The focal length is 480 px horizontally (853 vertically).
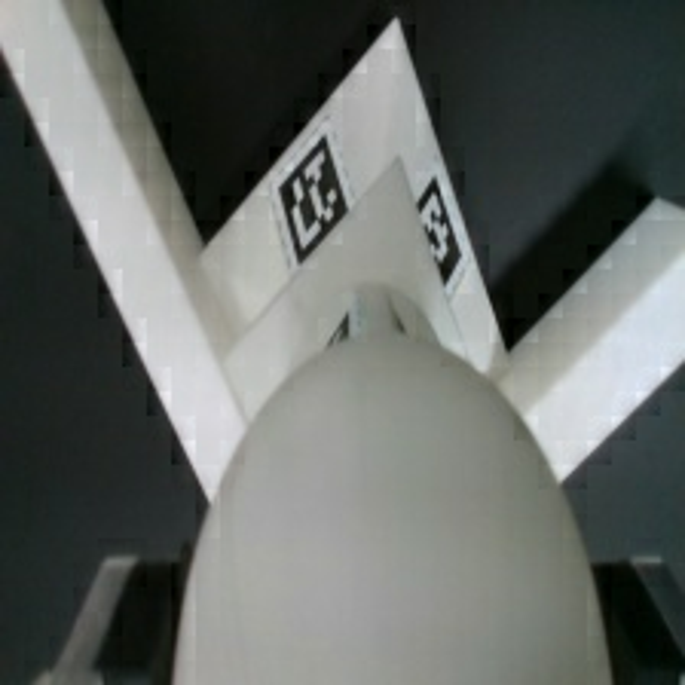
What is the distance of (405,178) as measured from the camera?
120 mm

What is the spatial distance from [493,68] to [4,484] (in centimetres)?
21.7

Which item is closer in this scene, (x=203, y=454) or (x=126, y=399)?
(x=203, y=454)

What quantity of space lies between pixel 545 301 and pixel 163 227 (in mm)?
143

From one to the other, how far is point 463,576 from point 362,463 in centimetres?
1.6

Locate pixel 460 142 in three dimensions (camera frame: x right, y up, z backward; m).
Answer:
(0.042, 0.041, -0.181)

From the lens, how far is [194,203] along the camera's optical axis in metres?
0.183

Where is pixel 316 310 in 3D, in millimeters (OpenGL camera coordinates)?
(-8, 4, -126)

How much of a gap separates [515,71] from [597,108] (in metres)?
0.032

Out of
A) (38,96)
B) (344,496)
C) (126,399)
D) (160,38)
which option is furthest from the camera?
(126,399)

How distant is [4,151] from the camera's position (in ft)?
0.586

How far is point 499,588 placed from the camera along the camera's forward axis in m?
0.065

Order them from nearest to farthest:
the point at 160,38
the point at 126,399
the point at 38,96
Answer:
the point at 38,96
the point at 160,38
the point at 126,399

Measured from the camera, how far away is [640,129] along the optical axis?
0.180 meters

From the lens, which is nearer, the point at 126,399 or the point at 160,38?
the point at 160,38

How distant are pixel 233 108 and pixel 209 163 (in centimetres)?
1.5

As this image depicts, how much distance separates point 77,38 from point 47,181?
0.049m

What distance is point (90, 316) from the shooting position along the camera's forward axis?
0.190m

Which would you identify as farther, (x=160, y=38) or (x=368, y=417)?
(x=160, y=38)

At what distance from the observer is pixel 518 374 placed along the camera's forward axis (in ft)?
0.592

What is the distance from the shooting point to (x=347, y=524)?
0.067 m

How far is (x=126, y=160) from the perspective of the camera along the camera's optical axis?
0.499ft

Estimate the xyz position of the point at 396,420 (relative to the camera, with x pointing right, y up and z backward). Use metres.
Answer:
(0.007, -0.007, -0.072)
